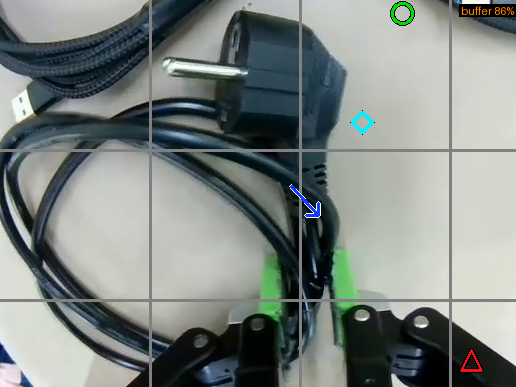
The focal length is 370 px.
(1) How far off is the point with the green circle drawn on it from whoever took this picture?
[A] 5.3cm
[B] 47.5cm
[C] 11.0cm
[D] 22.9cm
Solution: C
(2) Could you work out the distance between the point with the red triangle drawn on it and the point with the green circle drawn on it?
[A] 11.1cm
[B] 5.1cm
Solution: A
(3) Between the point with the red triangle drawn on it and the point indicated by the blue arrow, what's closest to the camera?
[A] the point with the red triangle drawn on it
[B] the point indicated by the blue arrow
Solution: A
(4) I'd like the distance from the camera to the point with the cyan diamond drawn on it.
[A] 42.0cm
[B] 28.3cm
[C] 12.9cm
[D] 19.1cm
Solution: C
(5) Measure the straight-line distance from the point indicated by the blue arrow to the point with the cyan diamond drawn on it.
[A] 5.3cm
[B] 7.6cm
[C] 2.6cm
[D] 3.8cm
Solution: D
